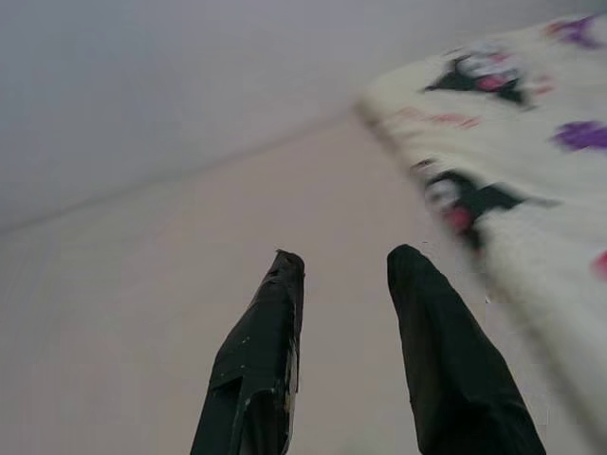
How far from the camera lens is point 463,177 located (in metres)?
0.57

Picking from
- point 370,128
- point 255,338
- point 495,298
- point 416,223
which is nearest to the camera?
point 255,338

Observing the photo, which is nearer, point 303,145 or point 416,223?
point 416,223

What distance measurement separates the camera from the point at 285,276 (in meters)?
0.09

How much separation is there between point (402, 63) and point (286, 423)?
0.94m

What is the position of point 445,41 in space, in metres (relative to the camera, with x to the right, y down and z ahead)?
(0.319, -0.429, 0.889)

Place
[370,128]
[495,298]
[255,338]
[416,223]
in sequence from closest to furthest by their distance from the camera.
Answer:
[255,338]
[495,298]
[416,223]
[370,128]

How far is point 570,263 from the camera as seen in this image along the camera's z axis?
0.42 meters

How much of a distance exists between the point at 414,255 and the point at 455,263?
1.535 feet

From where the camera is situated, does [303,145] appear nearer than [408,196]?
No

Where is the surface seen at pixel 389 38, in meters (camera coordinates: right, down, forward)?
(0.183, -0.418, 0.854)

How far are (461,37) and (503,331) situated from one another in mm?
728

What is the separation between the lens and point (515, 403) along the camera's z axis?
62 mm

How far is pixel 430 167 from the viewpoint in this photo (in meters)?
0.61

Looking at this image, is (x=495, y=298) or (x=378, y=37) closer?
(x=495, y=298)

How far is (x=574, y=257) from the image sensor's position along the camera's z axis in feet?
1.41

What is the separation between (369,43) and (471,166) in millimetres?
425

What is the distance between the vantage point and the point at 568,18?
0.86 metres

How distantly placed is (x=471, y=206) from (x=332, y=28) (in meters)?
0.52

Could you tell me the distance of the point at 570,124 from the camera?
2.050ft

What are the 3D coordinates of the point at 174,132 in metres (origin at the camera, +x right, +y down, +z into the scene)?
(-0.285, -0.208, 0.845)

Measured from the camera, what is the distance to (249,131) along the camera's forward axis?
884 mm

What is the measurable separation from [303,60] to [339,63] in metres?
0.08
